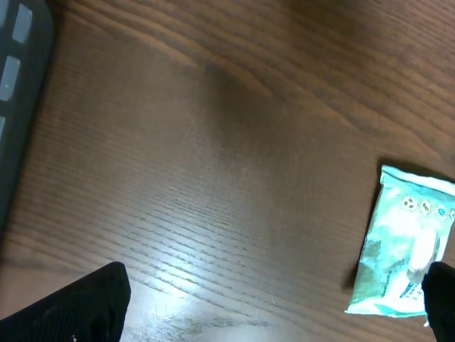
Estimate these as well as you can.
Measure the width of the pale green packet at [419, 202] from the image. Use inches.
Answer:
2.3 in.
